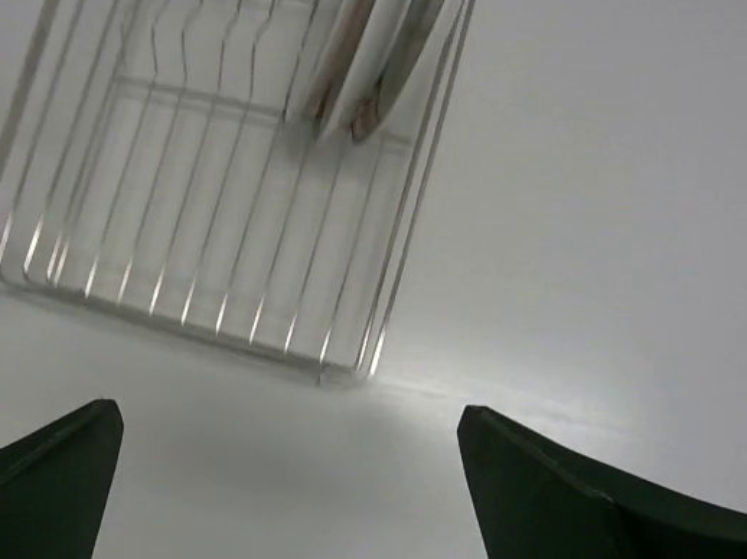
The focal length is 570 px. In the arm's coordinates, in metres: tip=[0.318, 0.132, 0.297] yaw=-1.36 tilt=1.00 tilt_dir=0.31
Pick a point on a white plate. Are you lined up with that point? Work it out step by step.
White plate: pixel (437, 3)
Where the gripper would land if it went straight down: (349, 412)
Offset right in the picture ≈ 0.067 m
Offset up in the picture ≈ 0.240 m
Picture right, in the arm's axes = (cos(yaw), sin(yaw)) = (cos(-1.36), sin(-1.36)) = (0.209, -0.978)
Picture up, in the arm's axes = (-sin(yaw), cos(yaw)) = (0.978, 0.209)
Move = offset right × picture right + offset up × picture up = 0.067 × (0.209, -0.978) + 0.240 × (0.978, 0.209) = (0.249, -0.015) m
New position = tip + move = (0.318, 0.132) + (0.249, -0.015) = (0.567, 0.117) m
Length of the move = √(0.249² + (-0.015)²) = 0.249 m
Lined up (within 0.02 m)? 0.249 ≥ 0.02, so no
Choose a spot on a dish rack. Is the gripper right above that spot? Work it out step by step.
Dish rack: pixel (156, 198)
Where the gripper would land if it went straight down: (349, 412)
Offset right in the picture ≈ -0.166 m
Offset up in the picture ≈ 0.192 m
Picture right, in the arm's axes = (cos(yaw), sin(yaw)) = (cos(-1.36), sin(-1.36)) = (0.209, -0.978)
Picture up, in the arm's axes = (-sin(yaw), cos(yaw)) = (0.978, 0.209)
Move = offset right × picture right + offset up × picture up = -0.166 × (0.209, -0.978) + 0.192 × (0.978, 0.209) = (0.153, 0.202) m
New position = tip + move = (0.318, 0.132) + (0.153, 0.202) = (0.471, 0.334) m
Length of the move = √(0.153² + 0.202²) = 0.253 m
Lined up (within 0.02 m)? 0.253 ≥ 0.02, so no
